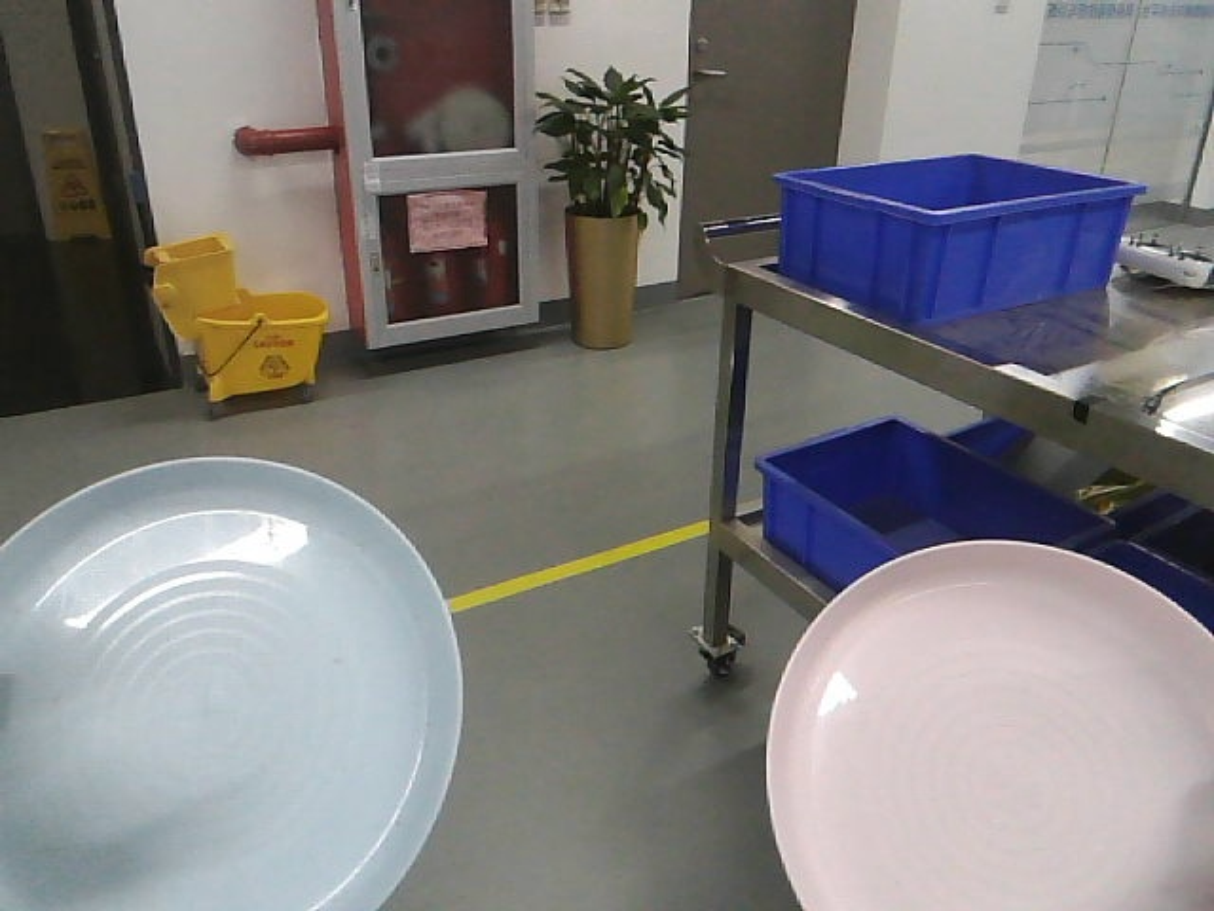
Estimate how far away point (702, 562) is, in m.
2.333
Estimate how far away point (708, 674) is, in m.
1.972
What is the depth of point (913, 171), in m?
1.690
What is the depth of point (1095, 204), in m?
1.448
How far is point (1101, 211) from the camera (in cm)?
144.9
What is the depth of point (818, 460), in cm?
173.6
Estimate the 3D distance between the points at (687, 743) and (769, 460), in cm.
56.7
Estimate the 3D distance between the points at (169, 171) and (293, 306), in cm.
57.8
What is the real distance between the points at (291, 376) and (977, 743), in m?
2.995
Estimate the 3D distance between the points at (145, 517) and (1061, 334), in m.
1.303
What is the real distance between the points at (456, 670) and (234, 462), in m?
0.117
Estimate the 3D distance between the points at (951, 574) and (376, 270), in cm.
311.1
